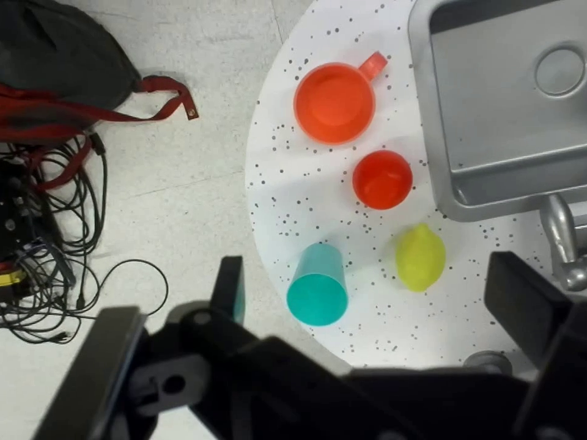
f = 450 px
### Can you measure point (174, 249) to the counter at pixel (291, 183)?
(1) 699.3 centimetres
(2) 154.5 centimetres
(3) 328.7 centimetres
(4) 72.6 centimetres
(4)

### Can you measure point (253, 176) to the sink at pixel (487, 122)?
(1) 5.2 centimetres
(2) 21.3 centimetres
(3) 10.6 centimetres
(2)

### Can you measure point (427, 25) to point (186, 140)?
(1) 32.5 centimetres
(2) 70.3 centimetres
(2)

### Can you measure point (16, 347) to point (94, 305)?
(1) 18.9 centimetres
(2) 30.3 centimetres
(2)

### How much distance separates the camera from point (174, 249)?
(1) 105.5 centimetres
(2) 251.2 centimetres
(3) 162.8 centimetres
(1)

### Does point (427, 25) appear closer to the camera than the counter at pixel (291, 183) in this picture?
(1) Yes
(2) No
(1)

